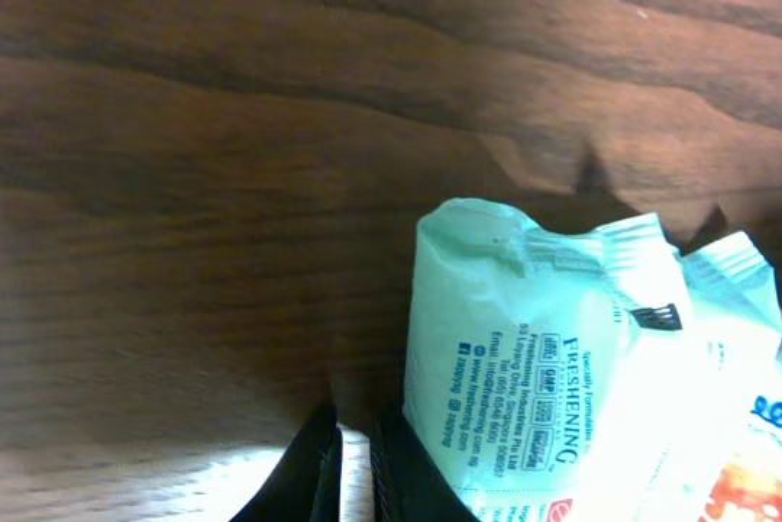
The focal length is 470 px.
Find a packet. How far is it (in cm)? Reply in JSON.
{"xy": [552, 312], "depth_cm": 7.3}
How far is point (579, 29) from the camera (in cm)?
8.6
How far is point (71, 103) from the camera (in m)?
0.07
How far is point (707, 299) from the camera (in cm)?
8.3
